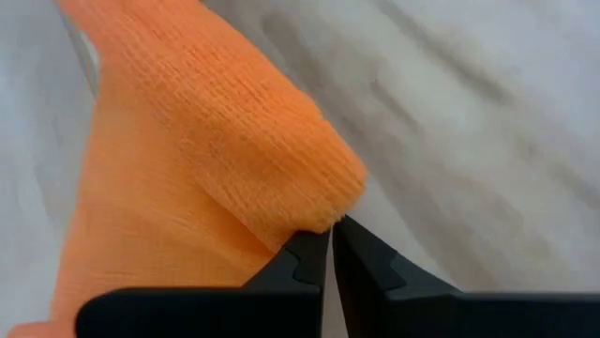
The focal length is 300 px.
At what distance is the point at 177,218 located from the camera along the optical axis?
122 mm

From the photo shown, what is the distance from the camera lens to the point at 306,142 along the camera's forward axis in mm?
98

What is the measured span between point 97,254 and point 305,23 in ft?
0.498

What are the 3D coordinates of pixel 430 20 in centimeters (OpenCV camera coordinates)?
(6.9, -8.0, 16.2)

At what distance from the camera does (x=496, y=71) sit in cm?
14.7

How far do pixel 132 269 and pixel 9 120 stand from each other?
0.115m

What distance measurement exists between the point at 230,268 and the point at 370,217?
0.060 metres

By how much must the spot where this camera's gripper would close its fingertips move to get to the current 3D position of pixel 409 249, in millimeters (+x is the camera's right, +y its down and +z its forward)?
(32, 13, 12)

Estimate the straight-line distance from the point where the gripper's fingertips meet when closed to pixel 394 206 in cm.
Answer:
3.4

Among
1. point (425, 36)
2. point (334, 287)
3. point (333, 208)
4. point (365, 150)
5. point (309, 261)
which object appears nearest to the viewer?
point (309, 261)

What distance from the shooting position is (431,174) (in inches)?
5.16

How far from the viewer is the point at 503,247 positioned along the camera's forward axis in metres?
0.118

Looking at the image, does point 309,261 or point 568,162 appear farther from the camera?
point 568,162

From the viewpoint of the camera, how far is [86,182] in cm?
13.7

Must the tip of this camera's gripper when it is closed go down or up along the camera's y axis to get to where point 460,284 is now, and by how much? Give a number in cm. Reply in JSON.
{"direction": "down", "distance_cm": 2.5}

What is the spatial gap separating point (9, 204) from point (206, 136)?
113 millimetres

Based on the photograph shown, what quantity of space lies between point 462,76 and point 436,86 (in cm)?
1.4

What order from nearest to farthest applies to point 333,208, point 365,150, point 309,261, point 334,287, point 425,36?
point 309,261
point 333,208
point 334,287
point 365,150
point 425,36

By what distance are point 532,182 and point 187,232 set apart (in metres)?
0.143

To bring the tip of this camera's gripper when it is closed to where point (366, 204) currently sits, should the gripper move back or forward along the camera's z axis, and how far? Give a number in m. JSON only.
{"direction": "forward", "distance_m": 0.020}

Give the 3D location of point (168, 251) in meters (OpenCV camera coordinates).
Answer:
(-0.053, 0.032, 0.120)

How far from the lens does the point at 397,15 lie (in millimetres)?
165

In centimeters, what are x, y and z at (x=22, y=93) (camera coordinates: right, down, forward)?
(-15.4, -4.2, 16.5)

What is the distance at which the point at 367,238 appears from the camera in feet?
0.265

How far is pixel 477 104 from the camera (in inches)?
5.57

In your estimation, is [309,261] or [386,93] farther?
[386,93]

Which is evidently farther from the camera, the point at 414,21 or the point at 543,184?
the point at 414,21
